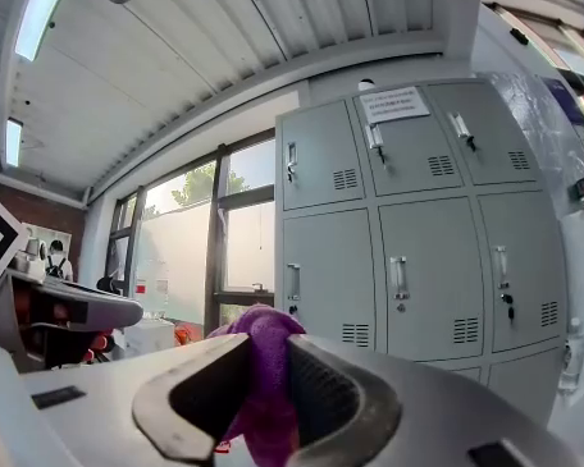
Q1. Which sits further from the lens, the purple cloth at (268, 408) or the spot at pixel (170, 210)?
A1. the spot at pixel (170, 210)

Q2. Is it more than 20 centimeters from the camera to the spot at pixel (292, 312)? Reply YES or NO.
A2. YES

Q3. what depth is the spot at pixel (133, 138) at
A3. 184.4 centimeters

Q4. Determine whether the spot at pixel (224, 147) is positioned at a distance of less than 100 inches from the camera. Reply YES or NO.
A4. YES

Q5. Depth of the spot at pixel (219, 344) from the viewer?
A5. 8.6 centimeters

